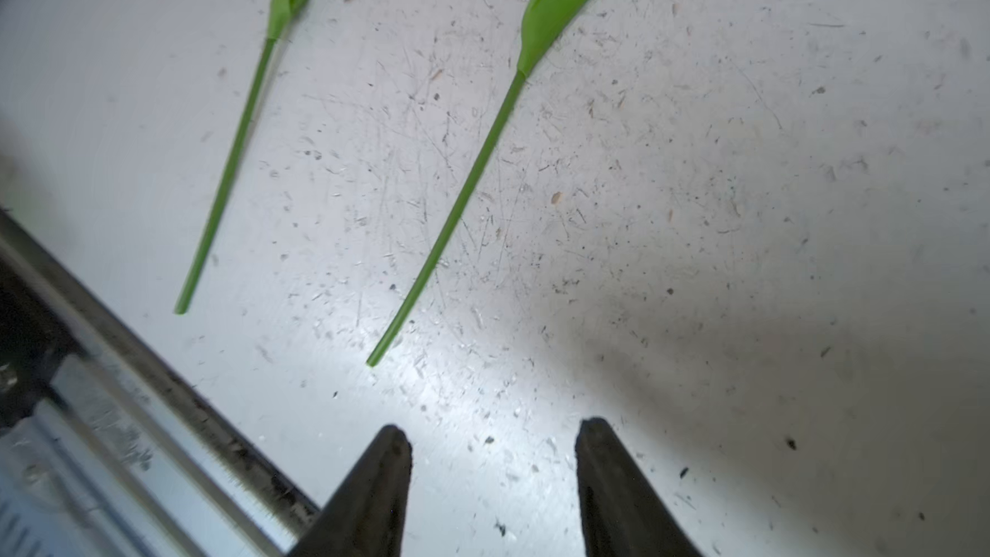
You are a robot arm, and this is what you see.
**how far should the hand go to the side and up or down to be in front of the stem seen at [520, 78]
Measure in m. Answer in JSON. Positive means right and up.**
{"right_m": 0.016, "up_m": 0.067}

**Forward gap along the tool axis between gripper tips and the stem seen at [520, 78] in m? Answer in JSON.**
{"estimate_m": 0.154}

